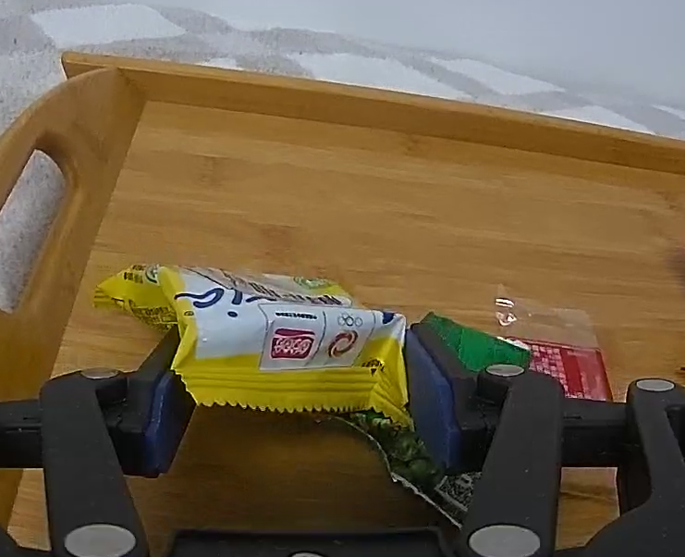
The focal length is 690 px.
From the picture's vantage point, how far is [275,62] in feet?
1.304

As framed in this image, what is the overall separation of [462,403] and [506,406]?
0.012 metres

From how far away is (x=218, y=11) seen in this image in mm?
493

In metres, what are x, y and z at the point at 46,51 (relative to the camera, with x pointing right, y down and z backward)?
(-0.172, -0.128, -0.360)

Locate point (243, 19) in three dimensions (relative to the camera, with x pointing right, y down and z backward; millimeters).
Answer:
(-74, -194, -493)

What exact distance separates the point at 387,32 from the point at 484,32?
0.255 ft

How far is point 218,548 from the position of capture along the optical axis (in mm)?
65

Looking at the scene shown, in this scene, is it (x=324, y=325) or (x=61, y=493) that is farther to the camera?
(x=324, y=325)

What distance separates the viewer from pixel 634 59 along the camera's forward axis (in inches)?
20.81

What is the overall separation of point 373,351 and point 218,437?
0.054 meters

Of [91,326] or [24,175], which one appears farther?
[24,175]

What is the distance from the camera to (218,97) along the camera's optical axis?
309mm

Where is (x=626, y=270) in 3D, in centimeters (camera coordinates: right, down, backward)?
(12.0, -0.1, -27.5)

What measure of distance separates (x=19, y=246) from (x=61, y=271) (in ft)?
0.054

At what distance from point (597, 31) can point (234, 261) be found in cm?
41.6

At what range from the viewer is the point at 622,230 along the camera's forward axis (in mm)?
299

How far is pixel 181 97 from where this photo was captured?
0.307 metres

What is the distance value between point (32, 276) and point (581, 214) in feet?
0.756

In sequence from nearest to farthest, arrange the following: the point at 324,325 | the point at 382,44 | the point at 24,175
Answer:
the point at 324,325
the point at 24,175
the point at 382,44

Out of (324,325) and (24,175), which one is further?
(24,175)

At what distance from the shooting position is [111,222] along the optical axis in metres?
0.239

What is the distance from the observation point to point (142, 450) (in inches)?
3.94

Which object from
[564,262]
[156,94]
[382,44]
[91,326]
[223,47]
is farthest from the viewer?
[382,44]
